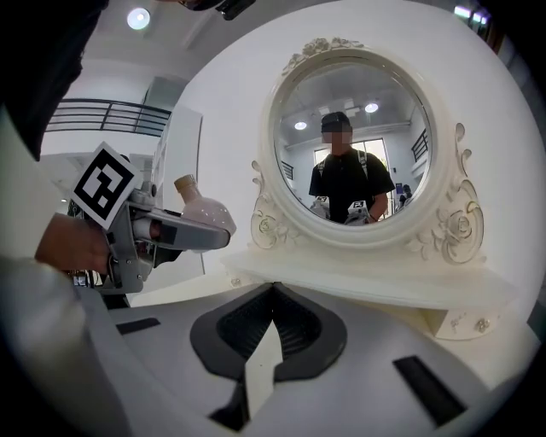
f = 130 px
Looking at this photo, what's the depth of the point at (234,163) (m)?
The camera is 0.561 meters from the point at (234,163).
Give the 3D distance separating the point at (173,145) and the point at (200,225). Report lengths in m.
It comes to 0.998 meters.
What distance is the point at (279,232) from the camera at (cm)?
That's 38.5 centimeters.
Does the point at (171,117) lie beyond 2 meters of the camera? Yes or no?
No
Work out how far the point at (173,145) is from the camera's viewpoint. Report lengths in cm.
Depth: 69.8 centimeters.
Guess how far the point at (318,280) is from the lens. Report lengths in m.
Close to 0.233 meters.
